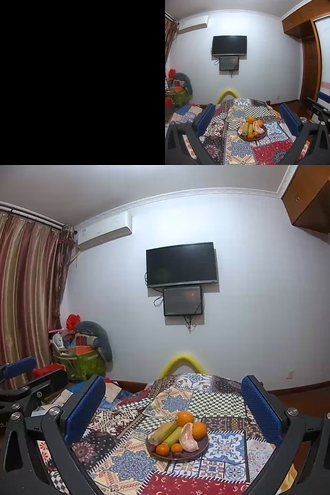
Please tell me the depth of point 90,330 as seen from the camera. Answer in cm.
About 179 cm.

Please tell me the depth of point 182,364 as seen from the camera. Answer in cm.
About 169 cm.

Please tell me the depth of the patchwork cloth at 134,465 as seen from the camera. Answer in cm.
About 32 cm.

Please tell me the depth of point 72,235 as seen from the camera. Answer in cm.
About 191 cm.

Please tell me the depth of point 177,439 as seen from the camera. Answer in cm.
About 41 cm.

